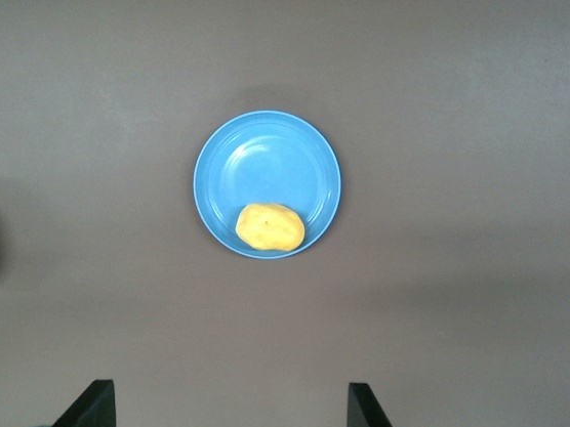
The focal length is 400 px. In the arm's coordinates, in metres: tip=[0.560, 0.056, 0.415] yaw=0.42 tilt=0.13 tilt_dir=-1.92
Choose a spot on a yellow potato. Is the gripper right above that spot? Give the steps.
Yellow potato: pixel (269, 225)
Going straight down, the gripper lands at: (274, 234)
Error right in the image ≈ -0.008 m
Error up in the image ≈ 0.012 m
Image right, in the arm's axes = (cos(yaw), sin(yaw)) = (cos(0.42), sin(0.42)) = (0.913, 0.408)
Image up, in the arm's axes = (-sin(yaw), cos(yaw)) = (-0.408, 0.913)
Move = error right × image right + error up × image up = -0.008 × (0.913, 0.408) + 0.012 × (-0.408, 0.913) = (-0.012, 0.008) m
New position = tip + move = (0.560, 0.056) + (-0.012, 0.008) = (0.548, 0.064) m
Distance to move = √((-0.012)² + 0.008²) = 0.014 m
Lined up (within 0.02 m)? 0.014 < 0.02, so yes
